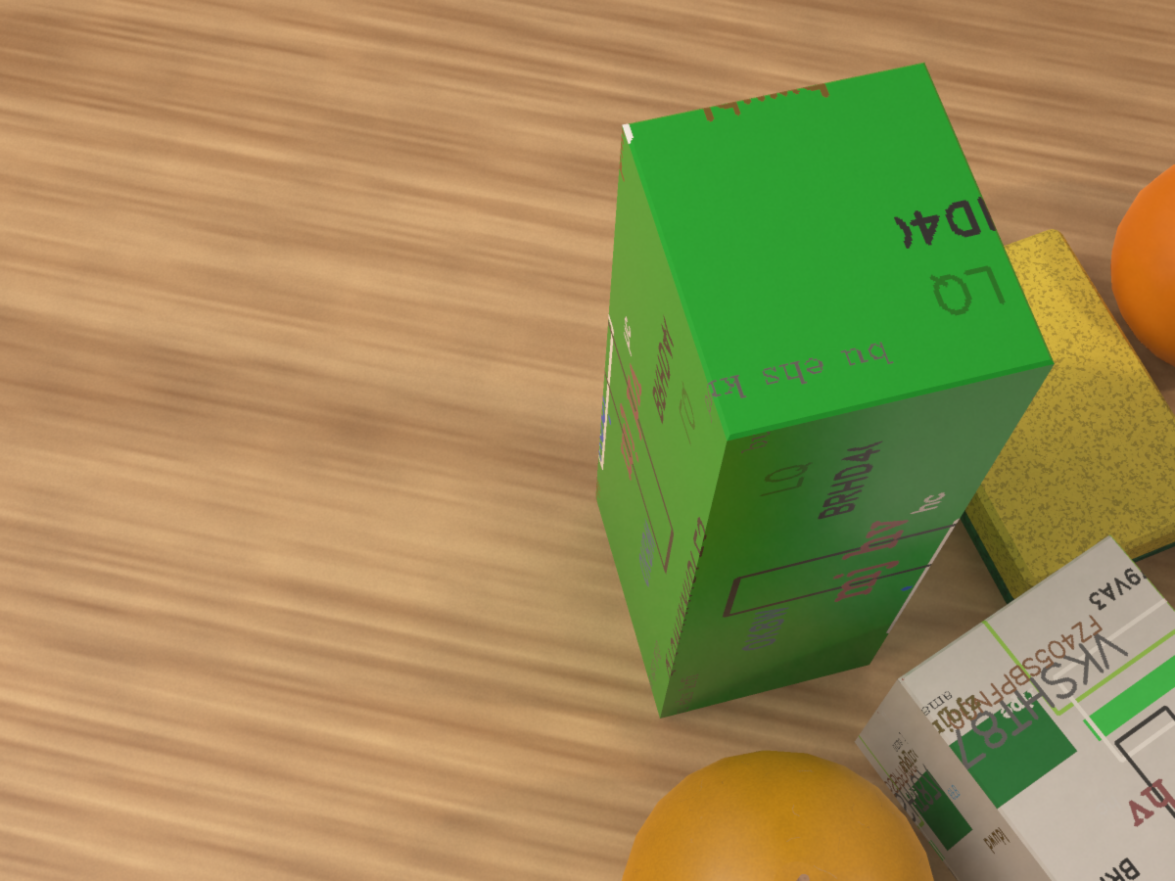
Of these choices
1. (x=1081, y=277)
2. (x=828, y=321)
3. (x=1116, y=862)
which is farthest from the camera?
(x=1081, y=277)

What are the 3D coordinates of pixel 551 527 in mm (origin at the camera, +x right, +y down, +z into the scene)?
(-11, 27, 517)

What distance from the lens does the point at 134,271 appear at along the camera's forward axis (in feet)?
1.81

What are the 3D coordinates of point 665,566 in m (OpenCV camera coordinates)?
(0.020, 0.032, 0.415)

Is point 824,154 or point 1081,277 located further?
point 1081,277

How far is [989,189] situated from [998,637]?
201 millimetres

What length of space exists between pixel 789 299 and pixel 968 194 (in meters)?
0.04

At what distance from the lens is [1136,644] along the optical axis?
434 mm

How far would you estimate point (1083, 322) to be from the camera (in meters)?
0.52

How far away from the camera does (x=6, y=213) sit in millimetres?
561

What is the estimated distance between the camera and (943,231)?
12.94 inches

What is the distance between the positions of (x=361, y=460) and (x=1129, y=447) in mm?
241

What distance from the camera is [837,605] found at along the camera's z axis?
0.43 metres

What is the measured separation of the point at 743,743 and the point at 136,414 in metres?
0.22

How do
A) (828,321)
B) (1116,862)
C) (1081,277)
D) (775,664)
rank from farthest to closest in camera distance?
(1081,277), (775,664), (1116,862), (828,321)

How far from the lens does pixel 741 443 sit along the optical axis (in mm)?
312

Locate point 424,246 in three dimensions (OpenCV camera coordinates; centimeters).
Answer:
(-5.6, -6.7, 55.9)

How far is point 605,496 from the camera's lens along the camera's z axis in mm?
497

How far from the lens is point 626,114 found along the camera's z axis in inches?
22.99

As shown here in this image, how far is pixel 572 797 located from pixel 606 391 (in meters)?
0.12

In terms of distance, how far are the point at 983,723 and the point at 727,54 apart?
0.919 ft

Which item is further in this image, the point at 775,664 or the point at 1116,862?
the point at 775,664
